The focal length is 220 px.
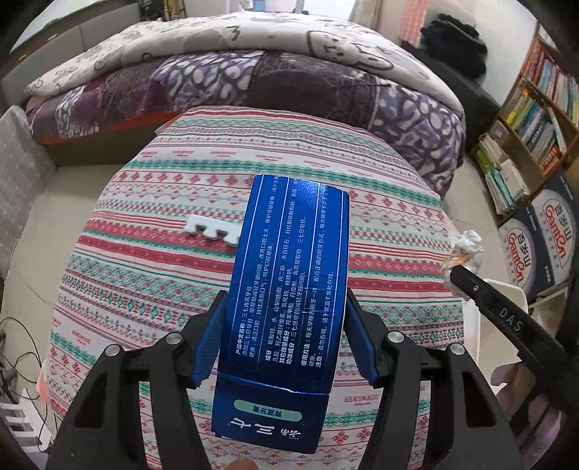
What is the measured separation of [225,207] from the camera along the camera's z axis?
11.31 inches

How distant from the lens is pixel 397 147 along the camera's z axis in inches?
17.28

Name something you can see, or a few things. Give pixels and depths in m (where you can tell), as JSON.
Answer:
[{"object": "bookshelf", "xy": [532, 119]}, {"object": "blue toothpaste box", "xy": [289, 274], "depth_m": 0.106}]

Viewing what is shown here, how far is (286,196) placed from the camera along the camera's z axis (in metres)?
0.120

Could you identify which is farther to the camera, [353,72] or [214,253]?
[353,72]

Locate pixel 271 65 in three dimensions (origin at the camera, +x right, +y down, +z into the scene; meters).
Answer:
(-0.030, -0.370, 0.368)

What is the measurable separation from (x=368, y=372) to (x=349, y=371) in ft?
0.566

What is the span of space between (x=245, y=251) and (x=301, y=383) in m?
0.071

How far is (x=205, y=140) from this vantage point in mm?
340

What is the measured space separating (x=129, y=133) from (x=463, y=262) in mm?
804

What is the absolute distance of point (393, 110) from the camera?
38.4 cm

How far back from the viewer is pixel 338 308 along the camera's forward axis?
101 mm

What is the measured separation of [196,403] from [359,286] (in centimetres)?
23.2

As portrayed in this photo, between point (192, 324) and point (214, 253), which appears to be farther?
point (214, 253)

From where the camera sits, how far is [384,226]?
29.3 cm

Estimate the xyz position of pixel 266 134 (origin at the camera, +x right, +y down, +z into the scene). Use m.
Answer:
(-0.032, -0.183, 0.356)

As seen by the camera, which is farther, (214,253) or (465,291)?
(214,253)

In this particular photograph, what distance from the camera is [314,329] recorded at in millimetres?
98
